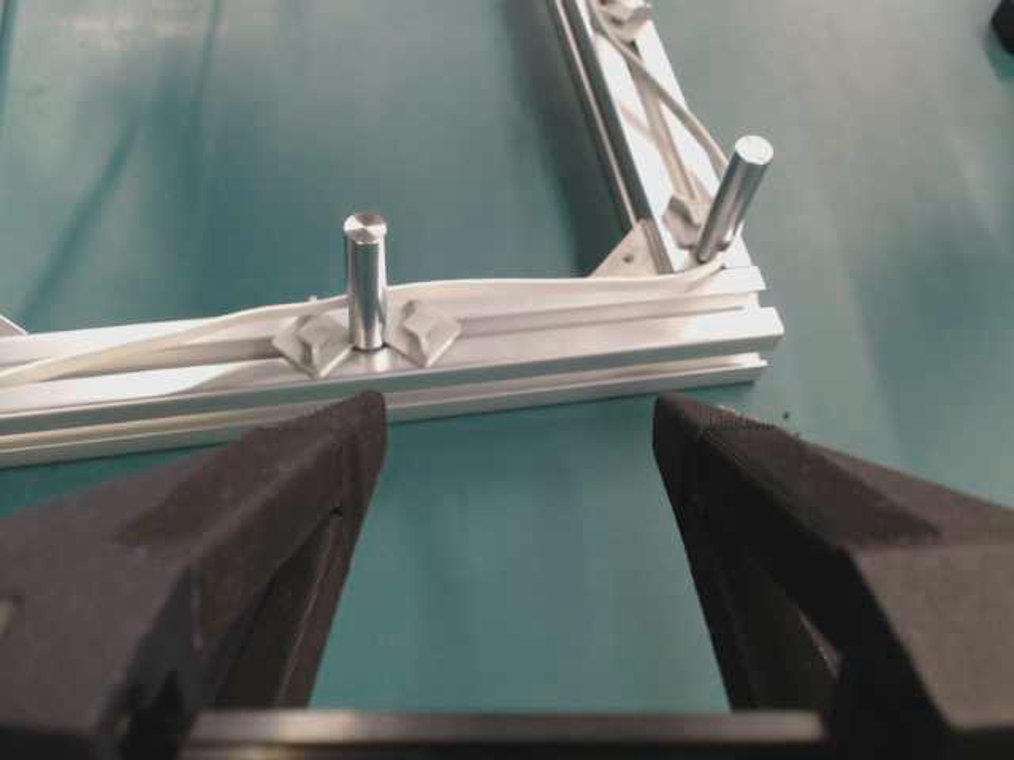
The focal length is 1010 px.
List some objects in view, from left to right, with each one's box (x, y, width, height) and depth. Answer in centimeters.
aluminum profile frame: [0, 0, 783, 467]; 34.1 cm
white cable: [0, 256, 722, 132]; 30.7 cm
metal cylindrical peg: [344, 212, 43, 138]; 27.7 cm
white cable: [588, 0, 139, 176]; 38.7 cm
metal cylindrical peg: [694, 136, 79, 127]; 31.0 cm

